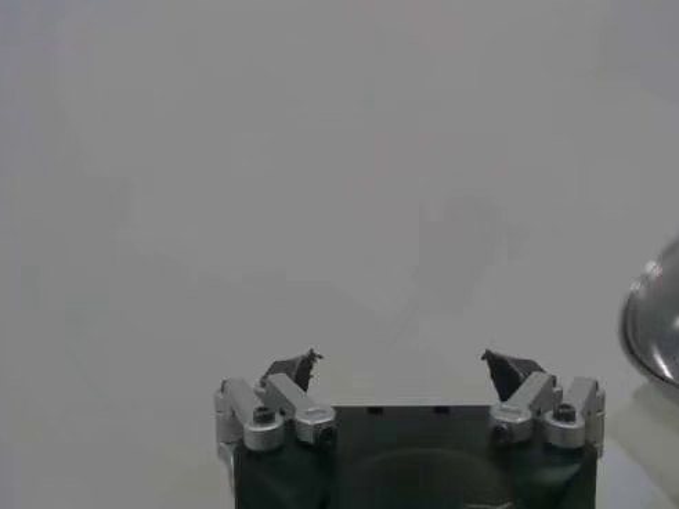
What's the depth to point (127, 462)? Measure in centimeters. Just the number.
58.2
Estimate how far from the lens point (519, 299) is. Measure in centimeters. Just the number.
52.7
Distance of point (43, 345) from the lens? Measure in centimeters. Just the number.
59.1
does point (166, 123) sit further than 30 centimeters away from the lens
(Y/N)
Y
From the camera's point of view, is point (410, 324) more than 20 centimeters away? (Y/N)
Y
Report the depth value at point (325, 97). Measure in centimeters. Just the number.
53.3
